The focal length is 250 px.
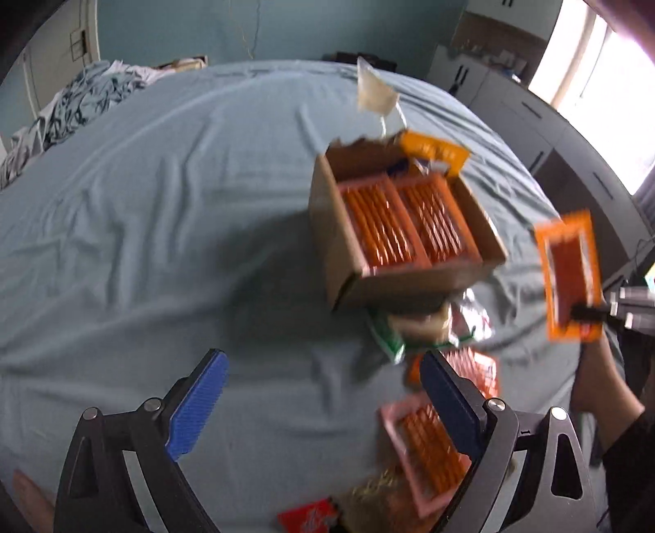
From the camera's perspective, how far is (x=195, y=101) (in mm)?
414

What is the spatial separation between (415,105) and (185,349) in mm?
766

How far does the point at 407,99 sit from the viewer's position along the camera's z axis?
22.65 inches

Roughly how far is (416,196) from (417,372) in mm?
170

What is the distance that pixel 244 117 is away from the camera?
38.5 centimetres

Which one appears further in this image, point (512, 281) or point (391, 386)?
point (512, 281)

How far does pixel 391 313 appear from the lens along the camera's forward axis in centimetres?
23.7

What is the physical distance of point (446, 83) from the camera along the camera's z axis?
1260 millimetres

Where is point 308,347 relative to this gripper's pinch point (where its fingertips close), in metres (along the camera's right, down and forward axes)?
(-0.013, 0.023, 0.080)

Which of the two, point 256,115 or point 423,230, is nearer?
point 423,230

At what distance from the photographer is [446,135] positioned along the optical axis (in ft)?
1.58

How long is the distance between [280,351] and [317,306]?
2.12 inches

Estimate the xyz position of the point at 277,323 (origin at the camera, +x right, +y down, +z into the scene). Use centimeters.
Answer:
(-4.1, 3.8, 21.6)

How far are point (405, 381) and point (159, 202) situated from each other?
34.6 cm

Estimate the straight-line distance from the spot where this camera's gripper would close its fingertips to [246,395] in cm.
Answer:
10.0

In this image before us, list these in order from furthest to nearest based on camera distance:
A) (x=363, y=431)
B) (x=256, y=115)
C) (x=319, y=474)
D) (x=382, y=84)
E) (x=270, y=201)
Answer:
(x=256, y=115)
(x=270, y=201)
(x=382, y=84)
(x=363, y=431)
(x=319, y=474)

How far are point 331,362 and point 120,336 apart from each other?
0.661 feet

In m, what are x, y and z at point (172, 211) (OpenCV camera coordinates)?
(-0.183, -0.082, 0.256)

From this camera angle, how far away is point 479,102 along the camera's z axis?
106.6cm

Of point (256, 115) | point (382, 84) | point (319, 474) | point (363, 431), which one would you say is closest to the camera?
point (319, 474)

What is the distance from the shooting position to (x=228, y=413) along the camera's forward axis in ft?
0.56

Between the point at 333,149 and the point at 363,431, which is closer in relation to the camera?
the point at 363,431

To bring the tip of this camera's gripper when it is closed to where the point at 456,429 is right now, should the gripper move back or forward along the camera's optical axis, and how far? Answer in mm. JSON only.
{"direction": "back", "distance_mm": 59}

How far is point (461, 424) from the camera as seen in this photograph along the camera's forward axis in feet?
0.23

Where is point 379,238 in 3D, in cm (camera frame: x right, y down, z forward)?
(4.8, -3.6, 21.3)

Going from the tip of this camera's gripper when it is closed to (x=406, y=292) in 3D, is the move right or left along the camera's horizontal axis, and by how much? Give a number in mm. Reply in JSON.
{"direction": "right", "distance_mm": 73}

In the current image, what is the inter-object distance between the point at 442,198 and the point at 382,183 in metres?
0.06
